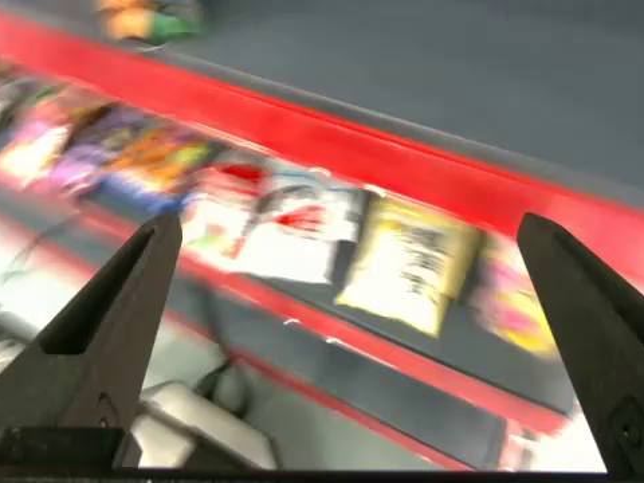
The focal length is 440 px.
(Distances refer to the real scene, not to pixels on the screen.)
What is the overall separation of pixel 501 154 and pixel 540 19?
0.419 feet

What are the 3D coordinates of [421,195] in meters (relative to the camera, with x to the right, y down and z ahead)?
(0.060, -0.028, 0.270)

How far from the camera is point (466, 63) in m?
0.278

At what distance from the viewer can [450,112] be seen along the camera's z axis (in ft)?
0.840

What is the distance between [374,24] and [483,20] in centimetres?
7.3

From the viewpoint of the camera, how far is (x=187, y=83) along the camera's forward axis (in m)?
0.296

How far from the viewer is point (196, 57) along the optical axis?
0.298 m

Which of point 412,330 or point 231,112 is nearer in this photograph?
point 231,112

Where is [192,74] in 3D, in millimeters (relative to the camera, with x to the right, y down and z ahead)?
(-87, -112, 294)

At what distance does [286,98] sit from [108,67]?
14.4 cm

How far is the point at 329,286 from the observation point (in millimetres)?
652

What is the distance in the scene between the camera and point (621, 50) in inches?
10.97

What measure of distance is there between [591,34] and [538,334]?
0.402 metres

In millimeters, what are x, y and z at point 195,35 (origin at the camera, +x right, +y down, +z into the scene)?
(-90, -146, 311)

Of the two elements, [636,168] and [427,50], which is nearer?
[636,168]

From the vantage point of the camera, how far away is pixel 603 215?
0.237m

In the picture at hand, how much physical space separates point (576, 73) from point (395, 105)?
0.372 feet

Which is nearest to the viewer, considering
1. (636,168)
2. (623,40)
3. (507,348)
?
(636,168)

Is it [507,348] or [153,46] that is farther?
[507,348]

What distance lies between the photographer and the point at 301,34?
303 mm

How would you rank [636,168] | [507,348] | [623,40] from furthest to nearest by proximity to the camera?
[507,348]
[623,40]
[636,168]

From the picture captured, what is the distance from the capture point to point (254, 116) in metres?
0.287

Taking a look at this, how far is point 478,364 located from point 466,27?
44.1 cm
